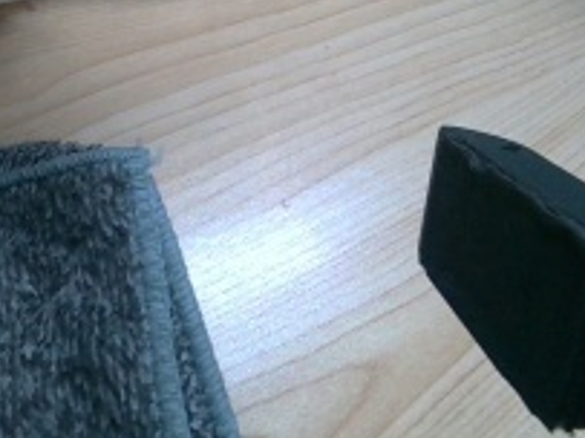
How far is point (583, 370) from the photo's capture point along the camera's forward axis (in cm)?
8.3

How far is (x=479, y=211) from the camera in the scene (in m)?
0.098

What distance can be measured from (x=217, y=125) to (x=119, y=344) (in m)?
0.089

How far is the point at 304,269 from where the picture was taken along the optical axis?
18.9 cm

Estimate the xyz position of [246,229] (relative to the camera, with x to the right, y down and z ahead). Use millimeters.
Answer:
(-14, 3, 189)

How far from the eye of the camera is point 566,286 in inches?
3.26

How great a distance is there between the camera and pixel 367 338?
0.603 feet

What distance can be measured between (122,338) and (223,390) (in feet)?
0.092

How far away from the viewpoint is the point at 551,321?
0.281 feet

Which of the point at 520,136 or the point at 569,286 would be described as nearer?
the point at 569,286

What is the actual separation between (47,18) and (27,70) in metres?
0.028

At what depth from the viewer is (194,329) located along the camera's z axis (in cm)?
16.0

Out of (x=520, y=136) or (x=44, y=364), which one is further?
(x=520, y=136)

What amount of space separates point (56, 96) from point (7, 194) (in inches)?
2.09

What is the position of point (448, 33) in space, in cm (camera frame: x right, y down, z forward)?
(6.7, -8.2, 28.9)

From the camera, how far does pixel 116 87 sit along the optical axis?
203 mm

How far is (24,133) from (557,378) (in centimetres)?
15.4

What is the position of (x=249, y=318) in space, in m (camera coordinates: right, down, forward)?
(-0.012, 0.027, 0.173)

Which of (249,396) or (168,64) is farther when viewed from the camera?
(168,64)

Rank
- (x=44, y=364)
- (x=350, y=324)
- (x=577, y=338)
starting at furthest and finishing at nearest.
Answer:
(x=350, y=324)
(x=44, y=364)
(x=577, y=338)

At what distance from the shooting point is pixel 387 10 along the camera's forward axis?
0.930ft

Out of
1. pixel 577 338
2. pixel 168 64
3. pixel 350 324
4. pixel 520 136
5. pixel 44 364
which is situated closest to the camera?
pixel 577 338

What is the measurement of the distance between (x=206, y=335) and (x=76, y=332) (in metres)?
0.034
